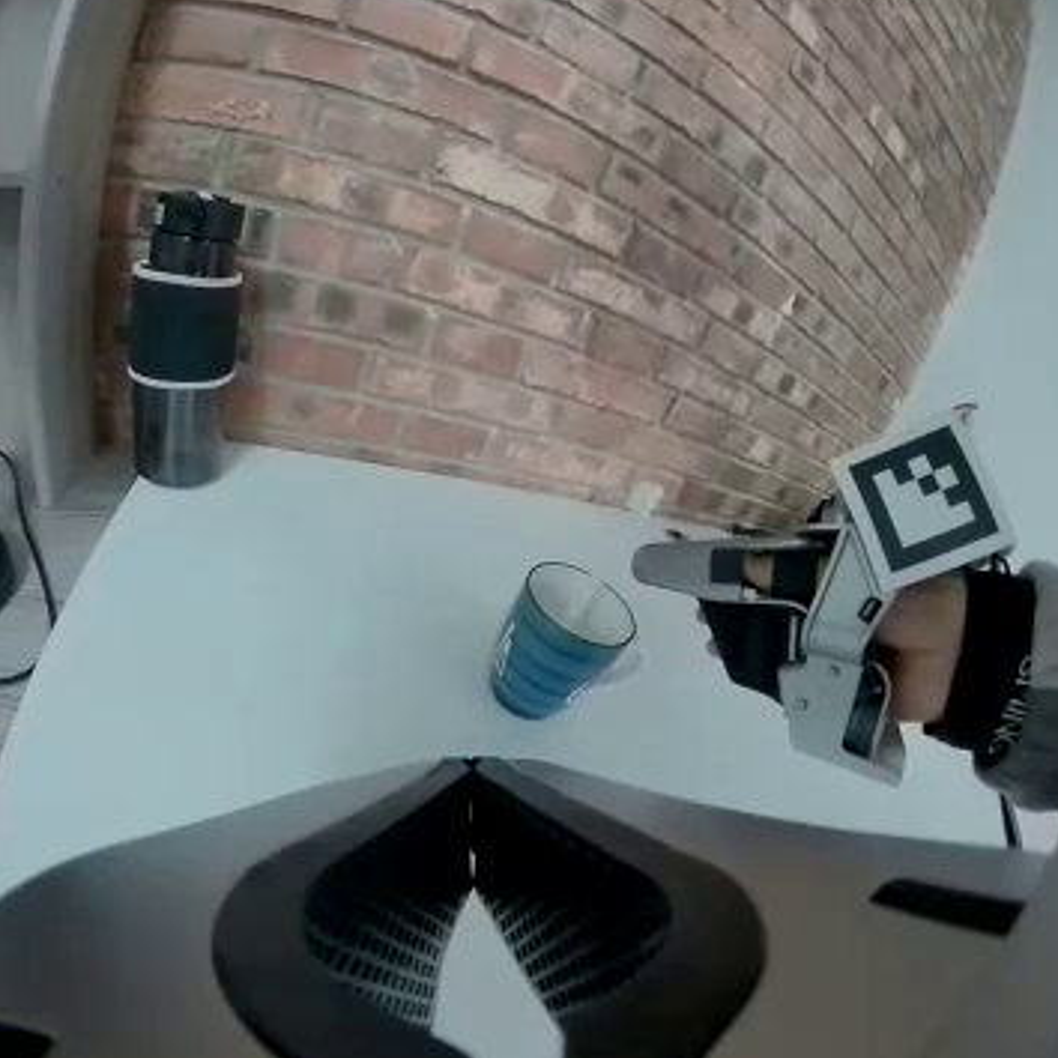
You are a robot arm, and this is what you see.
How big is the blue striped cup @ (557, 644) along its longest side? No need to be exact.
About 11 centimetres.
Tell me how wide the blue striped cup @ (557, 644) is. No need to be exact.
About 7 centimetres.
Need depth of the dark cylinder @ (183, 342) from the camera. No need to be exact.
About 30 centimetres.
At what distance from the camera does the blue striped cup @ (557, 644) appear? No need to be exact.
About 25 centimetres.
